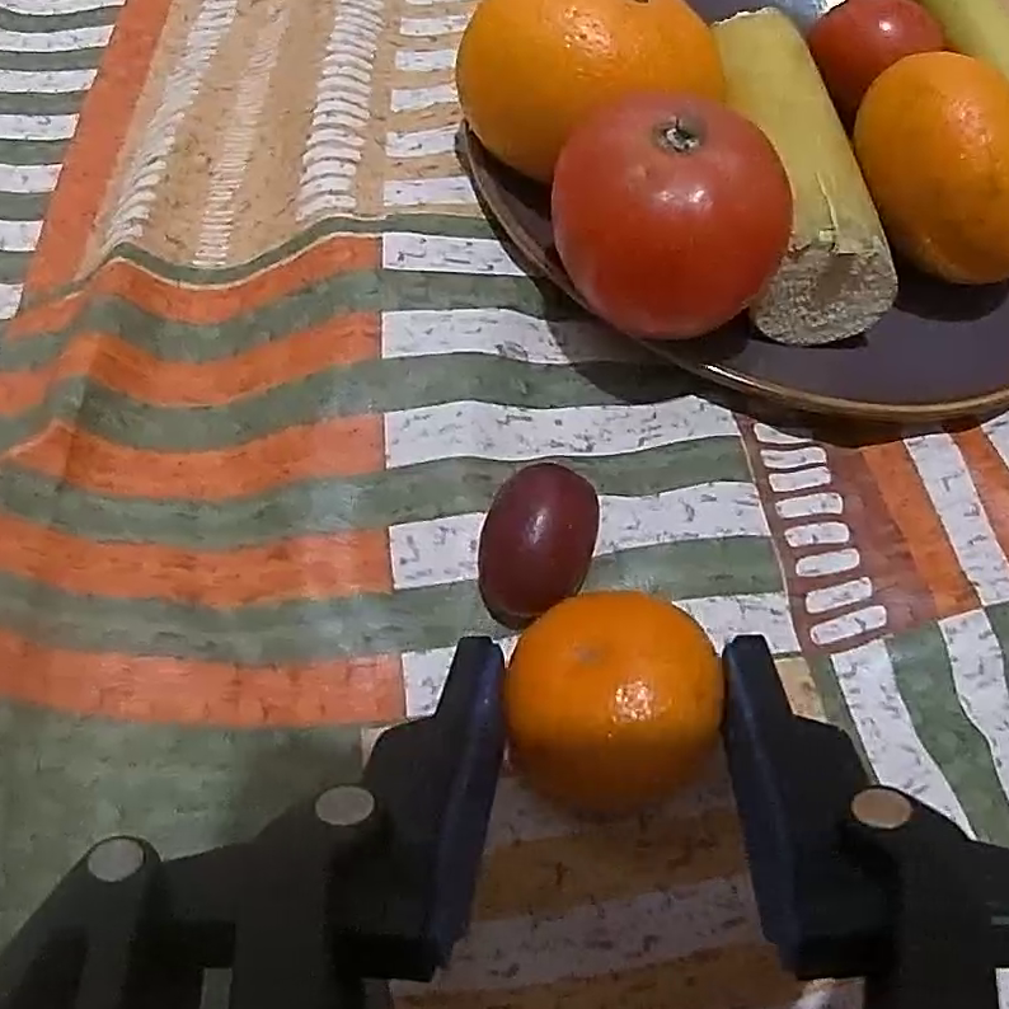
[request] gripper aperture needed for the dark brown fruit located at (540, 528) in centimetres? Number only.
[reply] 1.9
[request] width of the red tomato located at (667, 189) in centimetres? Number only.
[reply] 4.6
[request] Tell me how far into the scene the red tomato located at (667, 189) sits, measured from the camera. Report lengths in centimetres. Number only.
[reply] 13.1
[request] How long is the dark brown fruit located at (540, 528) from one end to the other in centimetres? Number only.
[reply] 2.9
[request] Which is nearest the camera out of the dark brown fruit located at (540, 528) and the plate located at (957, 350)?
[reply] dark brown fruit
